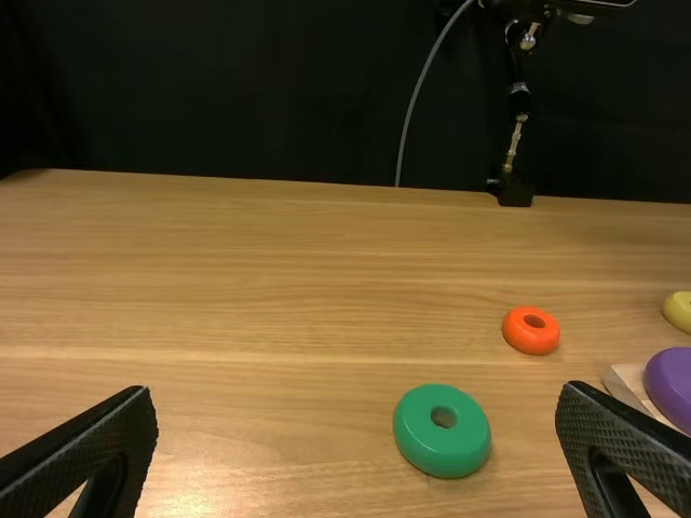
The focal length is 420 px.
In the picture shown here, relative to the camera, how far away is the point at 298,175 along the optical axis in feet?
2.33

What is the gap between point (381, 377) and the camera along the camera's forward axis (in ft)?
0.98

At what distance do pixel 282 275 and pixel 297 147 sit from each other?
0.35 metres

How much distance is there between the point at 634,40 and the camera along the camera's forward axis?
2.051 feet

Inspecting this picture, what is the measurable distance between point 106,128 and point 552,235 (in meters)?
0.67

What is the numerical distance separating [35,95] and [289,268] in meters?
0.50

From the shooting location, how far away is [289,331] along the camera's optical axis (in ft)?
1.09

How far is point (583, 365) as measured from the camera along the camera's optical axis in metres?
0.32

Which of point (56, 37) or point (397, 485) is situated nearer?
point (397, 485)

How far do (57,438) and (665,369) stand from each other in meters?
0.32

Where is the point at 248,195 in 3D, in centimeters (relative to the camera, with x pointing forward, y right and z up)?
(55.1, -13.1, 8.0)

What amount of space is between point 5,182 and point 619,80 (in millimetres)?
884

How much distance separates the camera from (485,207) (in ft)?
1.90

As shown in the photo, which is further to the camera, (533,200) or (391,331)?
(533,200)

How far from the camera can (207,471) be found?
22.9cm

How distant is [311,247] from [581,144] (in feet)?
1.74

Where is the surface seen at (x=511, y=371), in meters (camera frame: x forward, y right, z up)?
(0.312, 0.120, -0.085)

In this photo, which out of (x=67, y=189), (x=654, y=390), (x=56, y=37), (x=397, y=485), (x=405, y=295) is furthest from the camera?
(x=56, y=37)

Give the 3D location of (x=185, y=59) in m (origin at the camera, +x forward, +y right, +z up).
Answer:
(0.611, -0.239, 0.288)

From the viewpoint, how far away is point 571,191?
29.38 inches

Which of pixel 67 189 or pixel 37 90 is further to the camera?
pixel 37 90

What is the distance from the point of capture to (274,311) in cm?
35.1

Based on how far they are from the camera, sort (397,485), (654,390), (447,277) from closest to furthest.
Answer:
(397,485), (654,390), (447,277)
